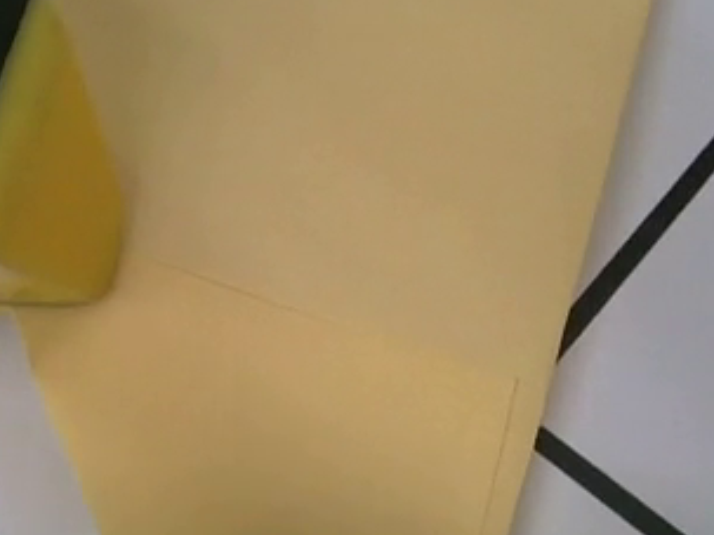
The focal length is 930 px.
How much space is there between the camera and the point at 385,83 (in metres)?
0.174

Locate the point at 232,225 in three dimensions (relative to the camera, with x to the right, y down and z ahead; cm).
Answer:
(-2.2, -0.7, 16.0)

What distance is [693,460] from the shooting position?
149 millimetres

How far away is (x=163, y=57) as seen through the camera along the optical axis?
6.81 inches

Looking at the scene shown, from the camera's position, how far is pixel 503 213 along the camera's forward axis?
0.540ft

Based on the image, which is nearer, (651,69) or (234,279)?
(234,279)

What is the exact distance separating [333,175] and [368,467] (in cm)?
5.2

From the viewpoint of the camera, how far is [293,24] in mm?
178

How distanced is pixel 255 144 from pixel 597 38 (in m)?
0.067

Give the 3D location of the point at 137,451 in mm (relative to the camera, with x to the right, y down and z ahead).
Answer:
(-35, 29, 144)

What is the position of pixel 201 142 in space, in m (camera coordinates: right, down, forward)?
(-0.028, -0.022, 0.166)

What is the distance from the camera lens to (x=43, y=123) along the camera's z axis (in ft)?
0.350

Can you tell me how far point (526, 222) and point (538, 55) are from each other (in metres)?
0.035

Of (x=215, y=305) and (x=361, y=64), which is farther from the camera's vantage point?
(x=361, y=64)

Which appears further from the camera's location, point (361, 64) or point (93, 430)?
point (361, 64)

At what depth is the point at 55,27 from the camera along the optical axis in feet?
0.350

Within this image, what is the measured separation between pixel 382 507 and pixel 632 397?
0.044 meters

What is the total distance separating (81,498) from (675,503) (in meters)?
0.091

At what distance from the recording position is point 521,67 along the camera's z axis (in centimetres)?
17.7

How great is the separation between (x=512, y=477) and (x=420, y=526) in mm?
16

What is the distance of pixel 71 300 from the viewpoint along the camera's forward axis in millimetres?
134
